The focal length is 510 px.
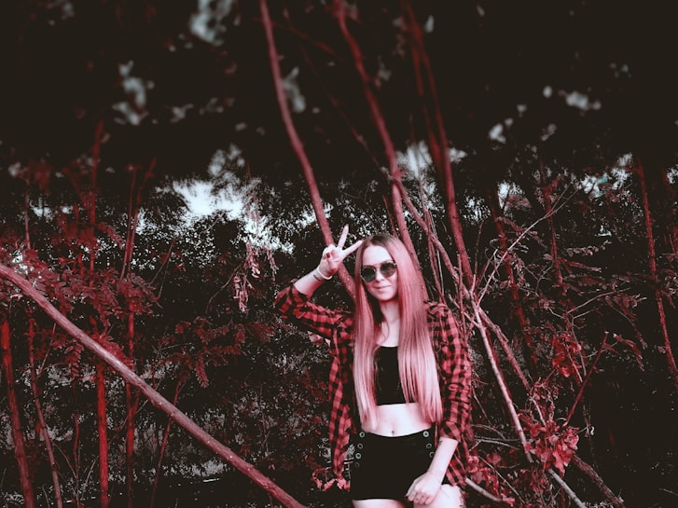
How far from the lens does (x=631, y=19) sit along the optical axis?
1.27 meters

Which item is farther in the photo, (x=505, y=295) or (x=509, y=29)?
(x=505, y=295)

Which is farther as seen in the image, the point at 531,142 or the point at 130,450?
the point at 130,450

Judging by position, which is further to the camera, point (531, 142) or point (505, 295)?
point (505, 295)

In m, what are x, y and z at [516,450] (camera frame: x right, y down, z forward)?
(0.80, 0.89, 2.32)

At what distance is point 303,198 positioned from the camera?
354 cm

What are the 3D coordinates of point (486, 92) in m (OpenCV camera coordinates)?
(0.39, -0.43, 1.41)

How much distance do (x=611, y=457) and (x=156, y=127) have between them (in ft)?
15.5

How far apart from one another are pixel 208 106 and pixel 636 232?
3035 millimetres

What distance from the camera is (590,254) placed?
320cm

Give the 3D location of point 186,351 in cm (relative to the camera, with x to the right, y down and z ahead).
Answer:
(-111, 71, 367)

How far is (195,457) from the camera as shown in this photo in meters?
4.76

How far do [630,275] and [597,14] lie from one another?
2.02 metres

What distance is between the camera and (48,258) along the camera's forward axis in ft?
10.4

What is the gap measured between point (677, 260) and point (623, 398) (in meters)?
2.27

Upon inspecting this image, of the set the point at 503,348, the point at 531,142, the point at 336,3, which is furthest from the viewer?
the point at 503,348

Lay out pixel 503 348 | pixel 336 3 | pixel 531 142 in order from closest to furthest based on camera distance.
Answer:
pixel 336 3 → pixel 531 142 → pixel 503 348

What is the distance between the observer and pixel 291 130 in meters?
1.17

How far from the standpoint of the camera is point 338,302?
13.1 feet

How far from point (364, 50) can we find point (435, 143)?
0.88ft

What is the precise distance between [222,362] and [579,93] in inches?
111

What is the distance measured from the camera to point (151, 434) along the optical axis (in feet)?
16.0

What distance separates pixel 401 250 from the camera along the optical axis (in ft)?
5.73
